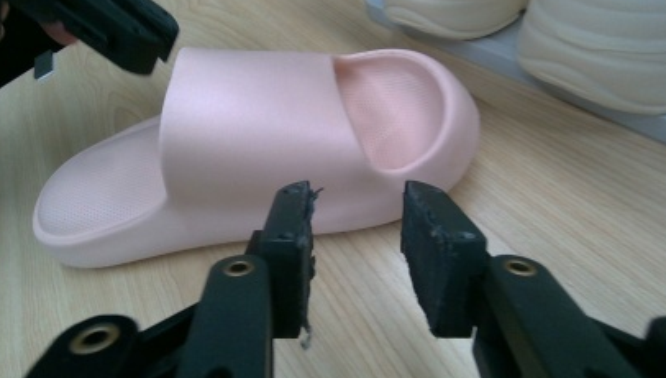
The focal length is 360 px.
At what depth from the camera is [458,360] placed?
0.139 metres

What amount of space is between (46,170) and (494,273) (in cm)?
33.5

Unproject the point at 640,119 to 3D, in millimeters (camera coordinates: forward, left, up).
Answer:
(163, -140, 32)

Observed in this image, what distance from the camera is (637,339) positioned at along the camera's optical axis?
0.063m

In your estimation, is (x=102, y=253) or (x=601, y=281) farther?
(x=102, y=253)

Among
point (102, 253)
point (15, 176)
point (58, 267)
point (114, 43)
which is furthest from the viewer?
point (15, 176)

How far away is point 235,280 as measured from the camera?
0.068 m

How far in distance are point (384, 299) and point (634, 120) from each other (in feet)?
0.466

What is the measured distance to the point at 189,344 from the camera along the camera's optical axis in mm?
53

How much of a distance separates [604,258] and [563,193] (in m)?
0.033

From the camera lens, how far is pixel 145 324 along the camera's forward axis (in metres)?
0.183

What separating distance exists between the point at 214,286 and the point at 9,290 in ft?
0.803

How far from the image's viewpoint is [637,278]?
13.8 cm

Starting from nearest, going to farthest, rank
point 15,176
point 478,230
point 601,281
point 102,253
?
point 478,230
point 601,281
point 102,253
point 15,176

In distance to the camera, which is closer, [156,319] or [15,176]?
[156,319]

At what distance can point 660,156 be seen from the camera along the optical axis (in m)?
0.160

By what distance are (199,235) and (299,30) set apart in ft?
0.614

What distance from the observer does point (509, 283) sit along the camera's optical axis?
0.066m

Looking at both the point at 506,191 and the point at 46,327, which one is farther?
the point at 46,327

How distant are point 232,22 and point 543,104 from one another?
26.5 centimetres

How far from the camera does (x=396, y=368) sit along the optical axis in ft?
0.468

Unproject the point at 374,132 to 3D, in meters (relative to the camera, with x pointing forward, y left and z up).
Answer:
(0.179, -0.021, 0.028)

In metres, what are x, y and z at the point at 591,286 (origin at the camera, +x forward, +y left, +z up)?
(0.140, -0.102, -0.039)
